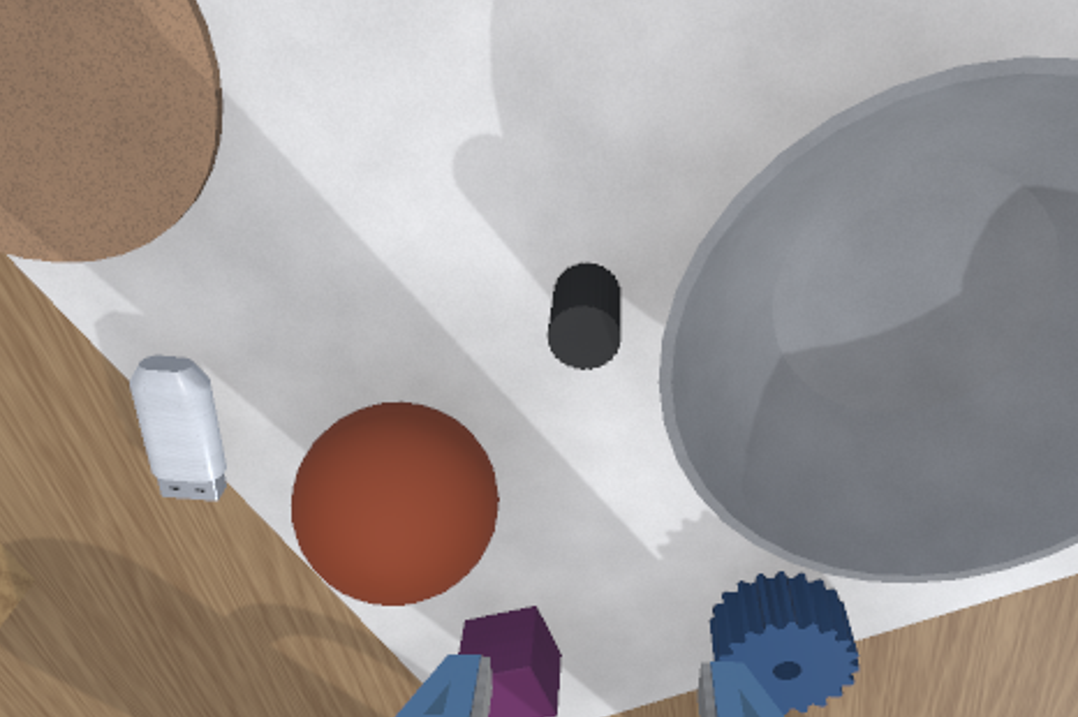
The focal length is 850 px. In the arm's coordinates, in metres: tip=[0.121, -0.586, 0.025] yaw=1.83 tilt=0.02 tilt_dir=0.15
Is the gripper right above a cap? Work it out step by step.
Cap: pixel (586, 318)
Where the gripper would land: (605, 326)
Gap right in the image ≈ -0.006 m
Gap up in the image ≈ 0.003 m
Image right, in the arm's axes = (cos(yaw), sin(yaw)) = (cos(1.83), sin(1.83)) = (-0.256, 0.967)
Image up, in the arm's axes = (-sin(yaw), cos(yaw)) = (-0.967, -0.256)
Move = gap right * image right + gap up * image up = -0.006 * (-0.256, 0.967) + 0.003 * (-0.967, -0.256) = (-0.001, -0.007) m
Target = tip + move = (0.121, -0.586) + (-0.001, -0.007) = (0.120, -0.593) m
Distance to move = sqrt((-0.001)^2 + (-0.007)^2) = 0.007 m
Lined up (within 0.02 m)? 0.007 < 0.02, so yes
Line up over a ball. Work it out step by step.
Ball: pixel (394, 503)
Where the gripper would land: (605, 326)
Gap right in the image ≈ -0.052 m
Gap up in the image ≈ -0.038 m
Image right, in the arm's axes = (cos(yaw), sin(yaw)) = (cos(1.83), sin(1.83)) = (-0.256, 0.967)
Image up, in the arm's axes = (-sin(yaw), cos(yaw)) = (-0.967, -0.256)
Move = gap right * image right + gap up * image up = -0.052 * (-0.256, 0.967) + (-0.038) * (-0.967, -0.256) = (0.050, -0.041) m
Target = tip + move = (0.121, -0.586) + (0.050, -0.041) = (0.171, -0.627) m
Distance to move = sqrt(0.050^2 + (-0.041)^2) = 0.065 m
Lined up to begin with (within 0.02 m)? 0.065 >= 0.02, so no
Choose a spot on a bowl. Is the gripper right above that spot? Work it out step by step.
Bowl: pixel (975, 320)
Where the gripper would land: (605, 326)
Gap right in the image ≈ 0.101 m
Gap up in the image ≈ -0.007 m
Image right, in the arm's axes = (cos(yaw), sin(yaw)) = (cos(1.83), sin(1.83)) = (-0.256, 0.967)
Image up, in the arm's axes = (-sin(yaw), cos(yaw)) = (-0.967, -0.256)
Move = gap right * image right + gap up * image up = 0.101 * (-0.256, 0.967) + (-0.007) * (-0.967, -0.256) = (-0.019, 0.099) m
Target = tip + move = (0.121, -0.586) + (-0.019, 0.099) = (0.102, -0.487) m
Distance to move = sqrt((-0.019)^2 + 0.099^2) = 0.101 m
Lined up (within 0.02 m)? 0.101 >= 0.02, so no
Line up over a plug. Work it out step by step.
Plug: pixel (179, 426)
Where the gripper would land: (605, 326)
Gap right in the image ≈ -0.123 m
Gap up in the image ≈ -0.044 m
Image right, in the arm's axes = (cos(yaw), sin(yaw)) = (cos(1.83), sin(1.83)) = (-0.256, 0.967)
Image up, in the arm's axes = (-sin(yaw), cos(yaw)) = (-0.967, -0.256)
Move = gap right * image right + gap up * image up = -0.123 * (-0.256, 0.967) + (-0.044) * (-0.967, -0.256) = (0.074, -0.108) m
Target = tip + move = (0.121, -0.586) + (0.074, -0.108) = (0.195, -0.694) m
Distance to move = sqrt(0.074^2 + (-0.108)^2) = 0.131 m
Lined up to begin with (within 0.02 m)? 0.131 >= 0.02, so no
